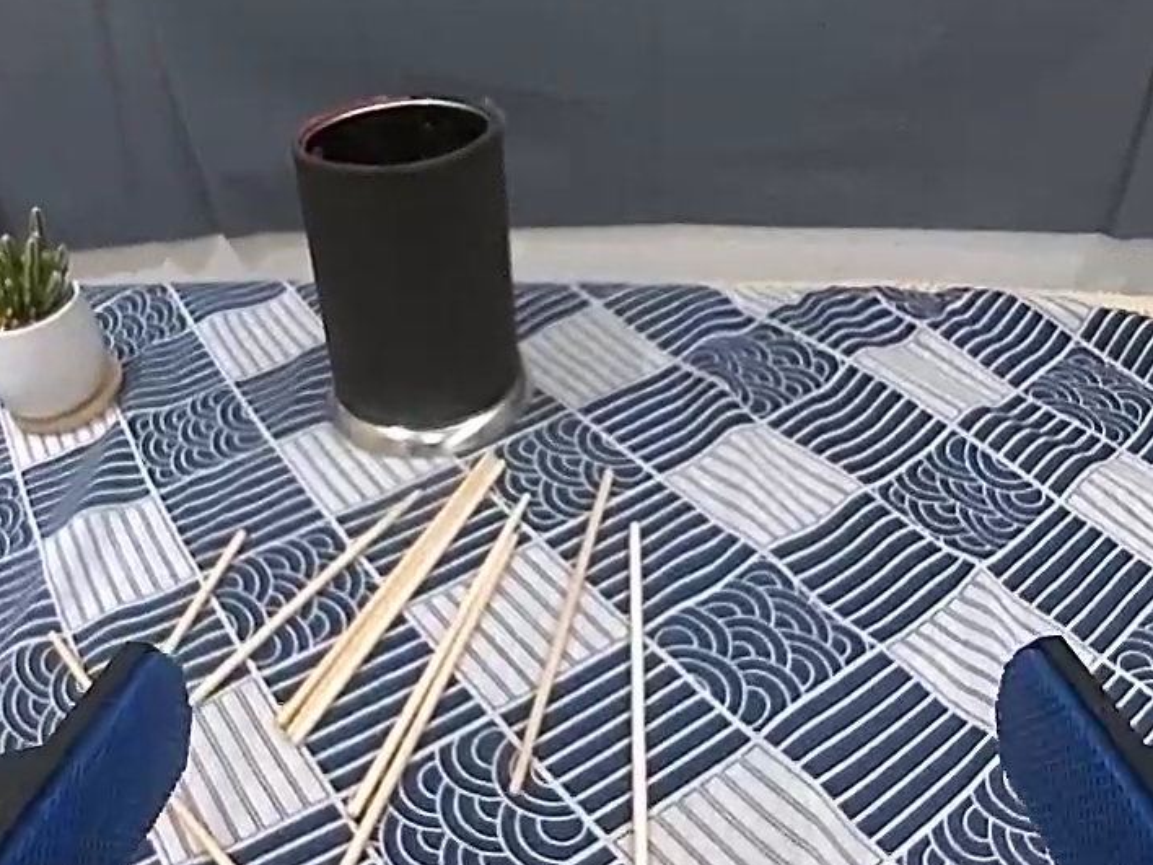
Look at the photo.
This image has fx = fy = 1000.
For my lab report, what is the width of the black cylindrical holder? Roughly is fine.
Approx. 99 millimetres
